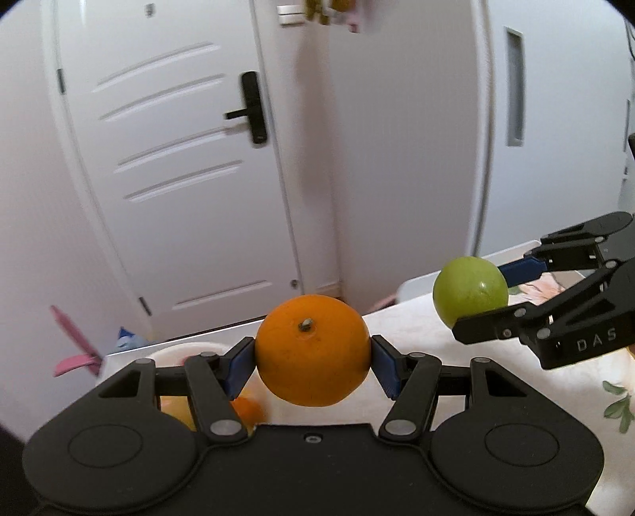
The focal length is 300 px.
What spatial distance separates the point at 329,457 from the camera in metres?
0.052

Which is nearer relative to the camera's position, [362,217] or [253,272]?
[362,217]

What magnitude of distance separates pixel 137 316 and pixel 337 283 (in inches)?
39.32

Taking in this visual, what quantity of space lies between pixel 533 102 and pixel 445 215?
0.901 ft

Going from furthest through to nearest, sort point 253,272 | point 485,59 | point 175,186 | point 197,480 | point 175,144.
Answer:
point 253,272, point 175,186, point 175,144, point 485,59, point 197,480

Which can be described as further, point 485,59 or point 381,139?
point 381,139

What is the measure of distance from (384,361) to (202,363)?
0.072m

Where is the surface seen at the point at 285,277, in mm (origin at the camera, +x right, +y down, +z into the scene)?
(-130, 11, 1361)

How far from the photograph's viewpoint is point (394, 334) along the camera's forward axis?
0.328m

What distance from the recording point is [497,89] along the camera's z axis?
0.991ft

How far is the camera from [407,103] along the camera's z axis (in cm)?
47.8

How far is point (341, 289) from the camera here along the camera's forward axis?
1490 millimetres

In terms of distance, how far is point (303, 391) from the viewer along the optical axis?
0.410 ft

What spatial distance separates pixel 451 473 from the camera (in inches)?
1.72

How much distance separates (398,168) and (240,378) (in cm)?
60.3

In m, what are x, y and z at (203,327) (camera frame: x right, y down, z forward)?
(-0.550, 0.260, 1.399)

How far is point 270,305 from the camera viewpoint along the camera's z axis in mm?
1433

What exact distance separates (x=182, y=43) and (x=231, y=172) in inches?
21.49

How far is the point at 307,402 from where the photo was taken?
0.421 feet

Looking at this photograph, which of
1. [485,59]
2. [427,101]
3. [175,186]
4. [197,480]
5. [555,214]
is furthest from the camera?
[175,186]

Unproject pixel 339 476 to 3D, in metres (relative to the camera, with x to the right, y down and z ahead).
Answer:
(0.005, 0.038, 0.047)

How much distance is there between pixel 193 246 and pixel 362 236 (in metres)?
0.679

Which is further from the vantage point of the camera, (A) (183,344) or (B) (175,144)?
(B) (175,144)
